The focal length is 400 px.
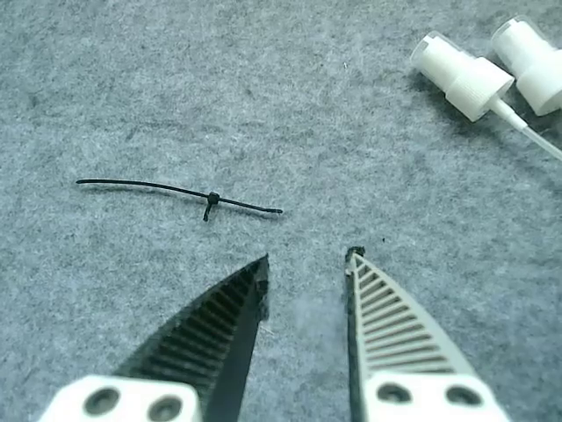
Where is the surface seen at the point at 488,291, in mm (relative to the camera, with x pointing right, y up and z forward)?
(86, -33, 164)

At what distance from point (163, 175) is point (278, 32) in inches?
3.82

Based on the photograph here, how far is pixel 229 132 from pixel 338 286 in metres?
0.09

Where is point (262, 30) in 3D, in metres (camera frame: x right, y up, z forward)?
(-0.009, 0.097, 0.214)

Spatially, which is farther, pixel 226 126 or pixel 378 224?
pixel 226 126

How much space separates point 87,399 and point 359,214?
133 mm

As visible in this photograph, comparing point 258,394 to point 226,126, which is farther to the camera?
point 226,126

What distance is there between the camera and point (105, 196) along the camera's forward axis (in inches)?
8.15

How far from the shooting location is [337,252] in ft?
0.58

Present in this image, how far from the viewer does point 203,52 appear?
0.22m

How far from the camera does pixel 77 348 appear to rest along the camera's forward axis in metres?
0.19

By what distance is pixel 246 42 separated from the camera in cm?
21.4

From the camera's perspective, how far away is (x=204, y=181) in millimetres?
199

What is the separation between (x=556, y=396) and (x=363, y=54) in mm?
170

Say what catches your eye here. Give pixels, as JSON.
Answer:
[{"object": "black cable tie", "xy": [208, 199]}]

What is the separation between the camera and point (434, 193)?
0.18 metres

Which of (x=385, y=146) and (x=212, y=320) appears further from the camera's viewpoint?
(x=385, y=146)

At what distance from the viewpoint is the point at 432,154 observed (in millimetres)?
182
